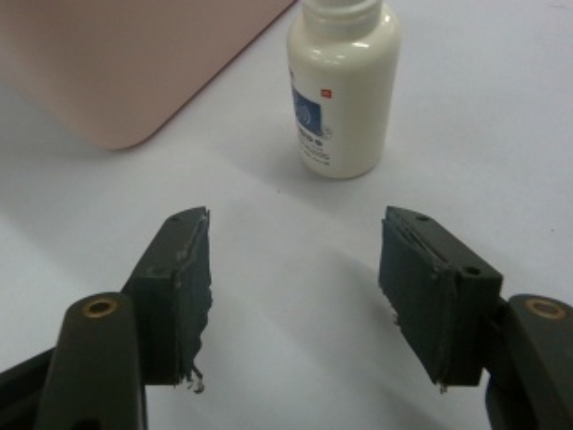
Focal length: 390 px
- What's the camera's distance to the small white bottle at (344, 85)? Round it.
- ~10 centimeters
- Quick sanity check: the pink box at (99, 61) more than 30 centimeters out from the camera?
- No
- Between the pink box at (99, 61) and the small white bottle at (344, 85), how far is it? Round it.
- ~8 centimeters
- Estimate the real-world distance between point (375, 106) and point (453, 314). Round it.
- ~7 centimeters
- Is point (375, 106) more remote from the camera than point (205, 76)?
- No
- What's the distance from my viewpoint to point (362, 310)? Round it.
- ~12 centimeters
